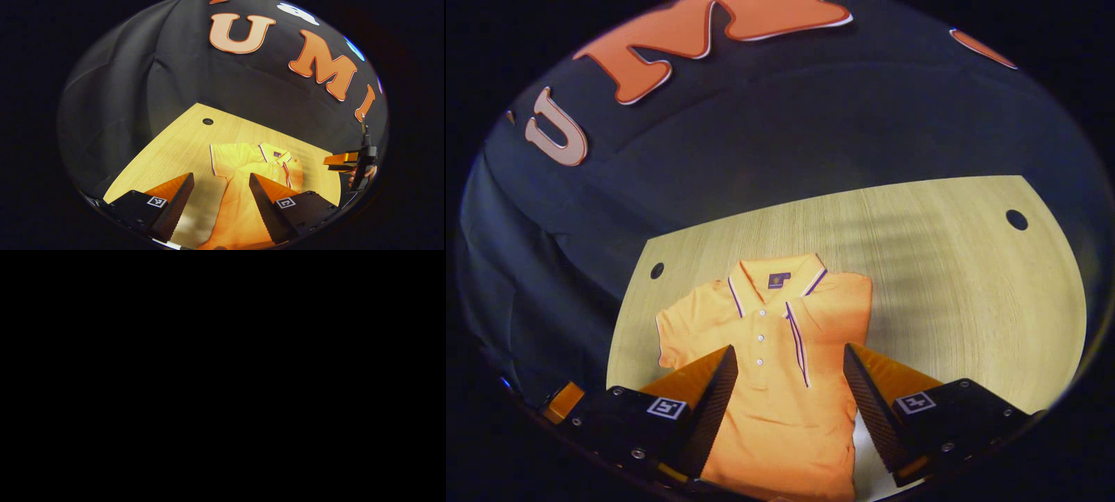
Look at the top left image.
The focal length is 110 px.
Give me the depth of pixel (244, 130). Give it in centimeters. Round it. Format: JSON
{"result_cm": 59}
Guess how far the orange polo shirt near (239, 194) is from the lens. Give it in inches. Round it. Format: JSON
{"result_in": 11}
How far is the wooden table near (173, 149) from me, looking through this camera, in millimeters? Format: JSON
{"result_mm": 408}
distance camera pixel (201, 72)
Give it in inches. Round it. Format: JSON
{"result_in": 21}
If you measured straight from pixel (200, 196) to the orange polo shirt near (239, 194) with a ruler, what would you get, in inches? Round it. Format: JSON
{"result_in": 5}
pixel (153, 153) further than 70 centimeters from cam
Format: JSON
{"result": false}
